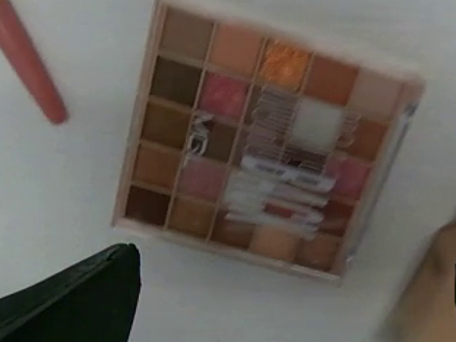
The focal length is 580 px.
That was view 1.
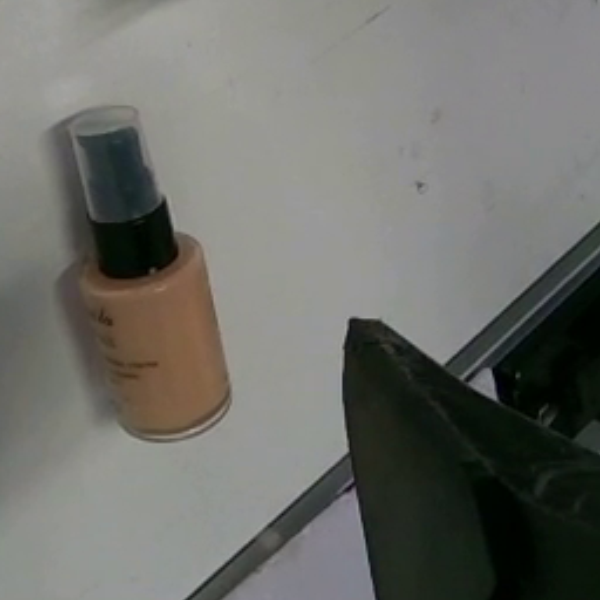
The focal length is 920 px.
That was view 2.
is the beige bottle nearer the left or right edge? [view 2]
left
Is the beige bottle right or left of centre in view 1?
right
